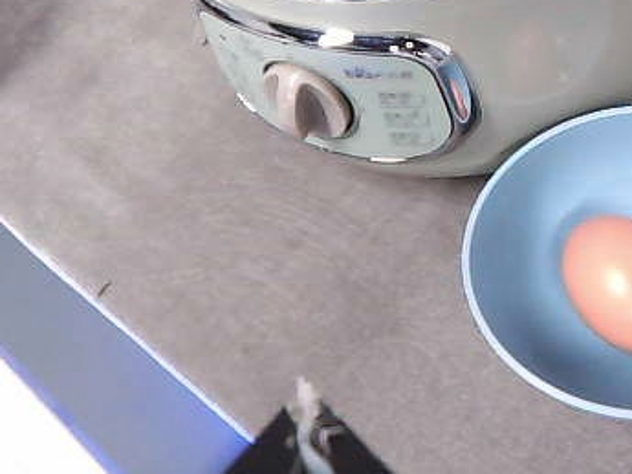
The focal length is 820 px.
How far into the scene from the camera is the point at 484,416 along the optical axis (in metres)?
0.335

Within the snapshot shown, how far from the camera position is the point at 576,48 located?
30.3cm

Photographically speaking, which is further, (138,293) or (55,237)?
(55,237)

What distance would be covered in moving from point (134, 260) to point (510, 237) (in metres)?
0.196

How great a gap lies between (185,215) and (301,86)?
0.137 meters

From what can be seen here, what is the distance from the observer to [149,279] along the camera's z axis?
0.419 meters

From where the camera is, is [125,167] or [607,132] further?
[125,167]

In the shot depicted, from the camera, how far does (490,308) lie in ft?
1.038

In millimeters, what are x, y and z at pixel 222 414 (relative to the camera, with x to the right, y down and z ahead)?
(-42, 81, 371)

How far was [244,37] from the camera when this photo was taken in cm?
32.6

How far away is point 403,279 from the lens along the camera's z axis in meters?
0.375

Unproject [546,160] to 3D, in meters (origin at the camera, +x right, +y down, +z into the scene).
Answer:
(0.091, -0.030, 0.328)

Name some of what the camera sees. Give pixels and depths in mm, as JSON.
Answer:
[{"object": "steamer", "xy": [477, 33], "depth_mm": 288}, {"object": "plate", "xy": [513, 242], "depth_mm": 336}]

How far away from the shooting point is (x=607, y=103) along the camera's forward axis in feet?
1.088

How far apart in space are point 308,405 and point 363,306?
0.808 feet

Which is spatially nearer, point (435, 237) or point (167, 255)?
point (435, 237)

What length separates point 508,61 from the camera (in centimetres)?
29.9

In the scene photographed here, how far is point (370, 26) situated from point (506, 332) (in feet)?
0.408
